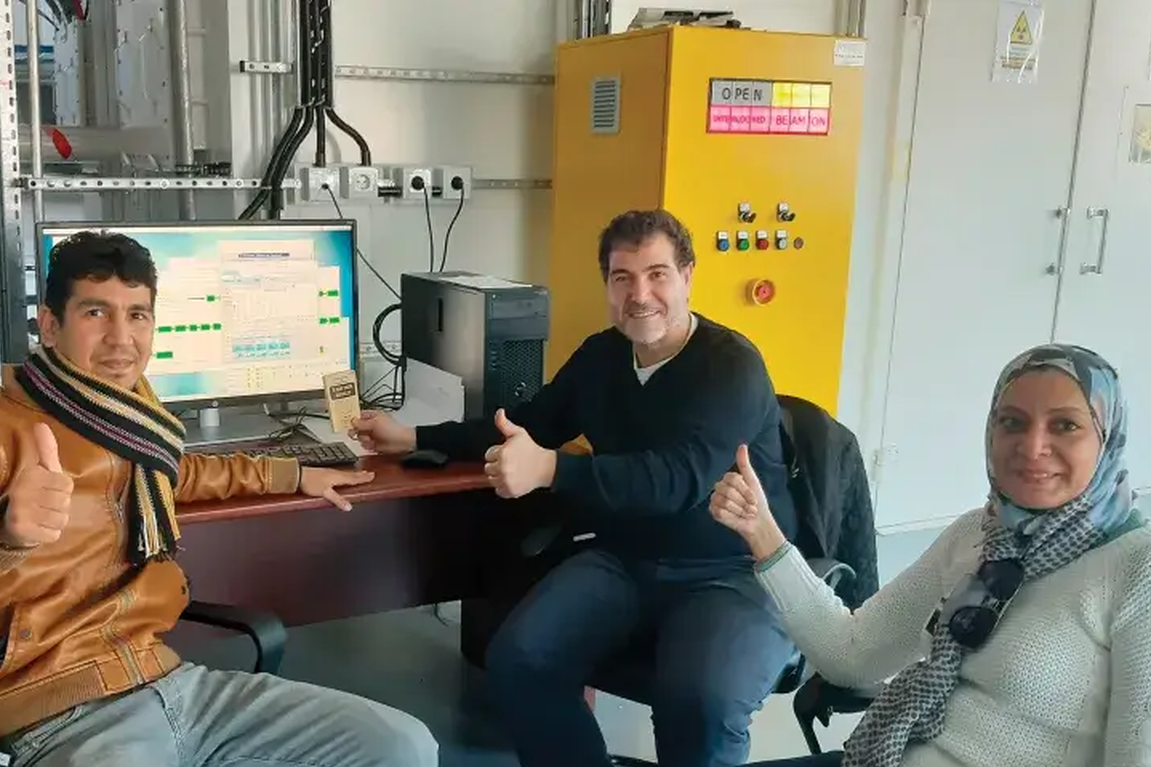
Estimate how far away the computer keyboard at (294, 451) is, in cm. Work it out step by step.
Opposite edges: (204, 452), (355, 453)
Physical size ≈ 29.6 cm
Apparent size = sqrt((355 - 204)^2 + (453 - 452)^2) = 151 px
Focal length ≈ 1160 px
Depth = focal length * physical size / apparent size = 1160 * 29.6 / 151 = 227.4 cm
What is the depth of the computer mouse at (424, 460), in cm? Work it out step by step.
Opposite edges: (400, 459), (449, 458)
Physical size ≈ 9.8 cm
Apparent size = sqrt((449 - 400)^2 + (459 - 458)^2) = 49 px
Depth = focal length * physical size / apparent size = 1160 * 9.8 / 49 = 232.0 cm
